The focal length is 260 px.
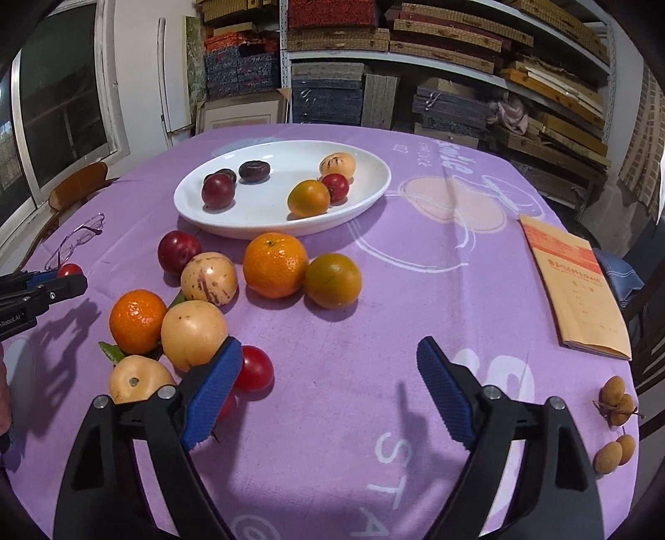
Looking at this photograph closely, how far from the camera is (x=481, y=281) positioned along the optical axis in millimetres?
201

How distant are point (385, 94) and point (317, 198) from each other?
124.8 cm

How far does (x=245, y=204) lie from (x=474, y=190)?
34.2cm

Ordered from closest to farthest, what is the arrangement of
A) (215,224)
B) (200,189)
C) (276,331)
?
(276,331), (215,224), (200,189)

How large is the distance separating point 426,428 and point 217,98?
1.787m

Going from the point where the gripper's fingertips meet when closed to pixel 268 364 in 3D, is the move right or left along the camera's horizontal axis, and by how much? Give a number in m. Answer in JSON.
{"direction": "left", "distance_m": 0.034}

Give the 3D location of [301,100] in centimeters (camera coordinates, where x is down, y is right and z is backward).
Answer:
(-97.2, -15.1, -118.3)

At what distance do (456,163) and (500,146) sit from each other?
978mm

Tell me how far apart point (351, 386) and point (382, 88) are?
1399 millimetres

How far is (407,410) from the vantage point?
12.7cm

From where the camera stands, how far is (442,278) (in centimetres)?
20.3

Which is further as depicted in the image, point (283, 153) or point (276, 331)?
point (283, 153)

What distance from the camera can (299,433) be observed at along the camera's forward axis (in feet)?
0.390

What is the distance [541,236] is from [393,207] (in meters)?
0.215

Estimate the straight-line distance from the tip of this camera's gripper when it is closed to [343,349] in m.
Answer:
0.032

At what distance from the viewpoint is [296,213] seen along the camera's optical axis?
0.233 m

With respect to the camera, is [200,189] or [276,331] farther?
[200,189]

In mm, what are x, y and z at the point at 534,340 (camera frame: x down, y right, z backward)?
(55, 169, -154)

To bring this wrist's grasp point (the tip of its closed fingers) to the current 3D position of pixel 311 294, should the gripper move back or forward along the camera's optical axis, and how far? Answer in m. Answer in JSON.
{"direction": "forward", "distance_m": 0.040}

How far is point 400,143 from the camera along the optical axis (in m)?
0.508

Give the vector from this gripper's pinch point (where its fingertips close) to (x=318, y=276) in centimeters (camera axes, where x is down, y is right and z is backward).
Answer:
(-3.5, -0.7, -3.4)

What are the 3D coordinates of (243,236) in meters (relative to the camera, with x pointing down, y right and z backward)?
(-0.031, -0.071, -0.203)

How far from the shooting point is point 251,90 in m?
1.224

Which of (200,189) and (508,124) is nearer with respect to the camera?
(200,189)

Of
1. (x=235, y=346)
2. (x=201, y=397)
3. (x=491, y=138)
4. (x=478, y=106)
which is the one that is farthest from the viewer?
(x=491, y=138)

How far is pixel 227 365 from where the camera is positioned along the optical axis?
0.094 meters

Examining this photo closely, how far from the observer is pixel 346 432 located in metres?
0.120
